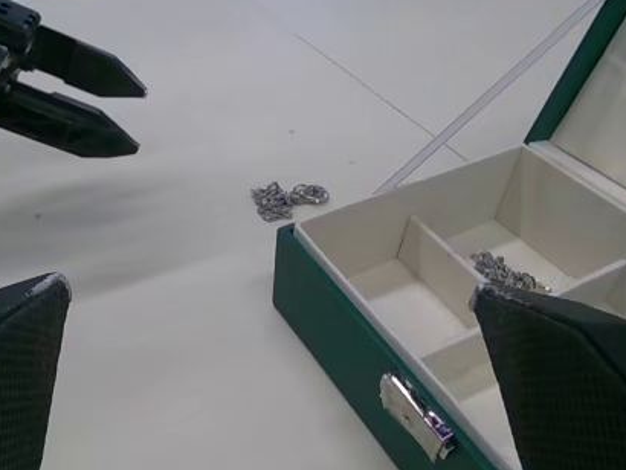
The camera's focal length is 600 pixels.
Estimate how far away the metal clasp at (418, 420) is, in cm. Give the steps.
Physical size: about 3.7 cm
Edge pixels: (381, 378), (448, 454)
Apparent size = sqrt((448 - 381)^2 + (454 - 378)^2) = 101 px
Depth = focal length * physical size / apparent size = 600 * 3.7 / 101 = 22.0 cm
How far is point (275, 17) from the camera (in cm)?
62.7
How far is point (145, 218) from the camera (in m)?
0.389
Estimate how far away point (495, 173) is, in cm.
34.3
